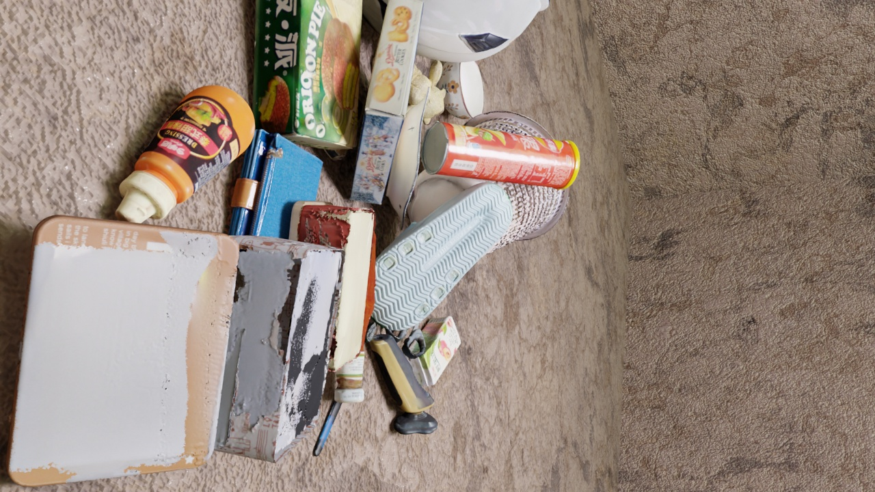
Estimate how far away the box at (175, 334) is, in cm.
49.4
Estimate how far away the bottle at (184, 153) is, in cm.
52.5
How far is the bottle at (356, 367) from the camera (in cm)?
74.1
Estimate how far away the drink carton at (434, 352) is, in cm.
94.6
